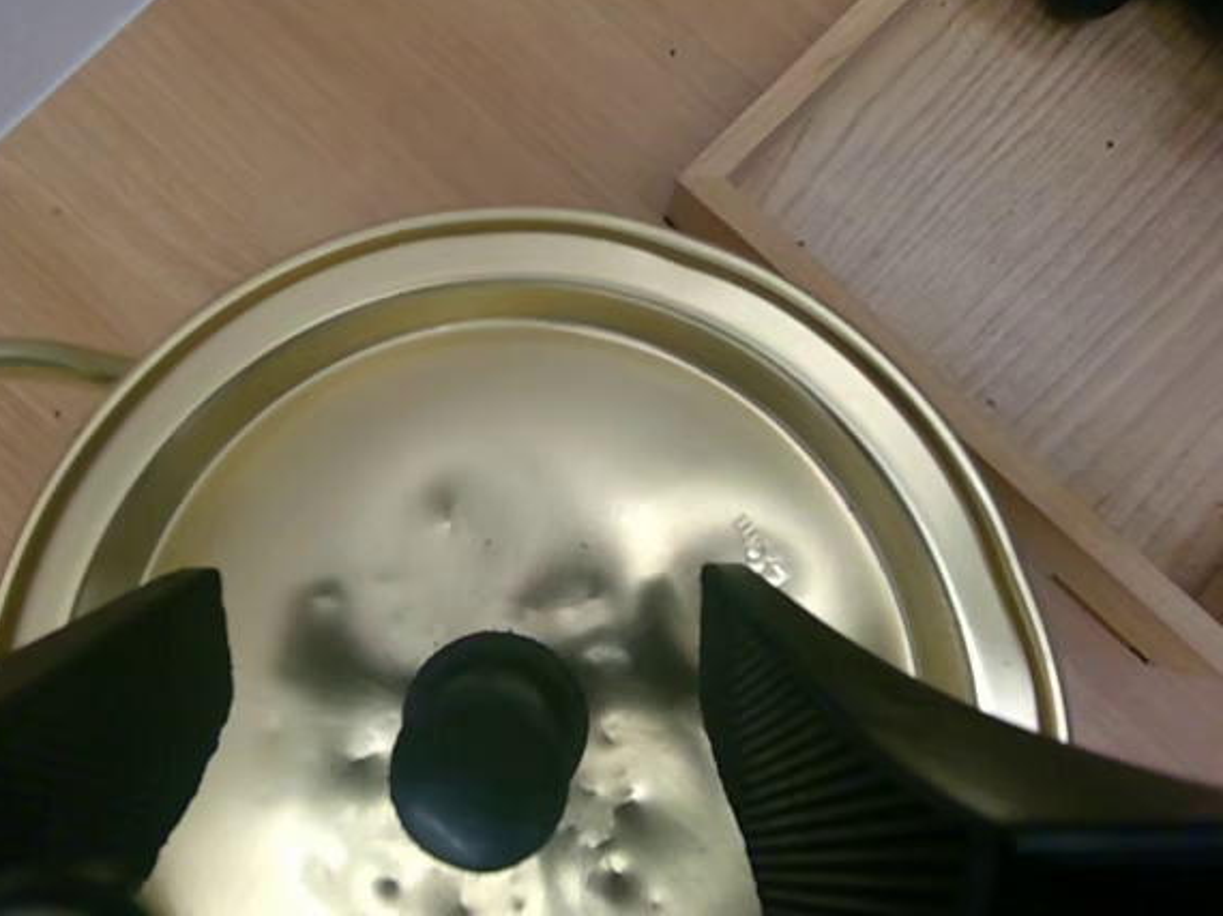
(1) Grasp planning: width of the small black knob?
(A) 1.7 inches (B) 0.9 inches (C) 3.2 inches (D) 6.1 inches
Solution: B
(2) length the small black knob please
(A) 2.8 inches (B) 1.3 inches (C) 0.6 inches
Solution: B
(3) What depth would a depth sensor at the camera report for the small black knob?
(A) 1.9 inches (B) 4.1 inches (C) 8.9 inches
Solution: B
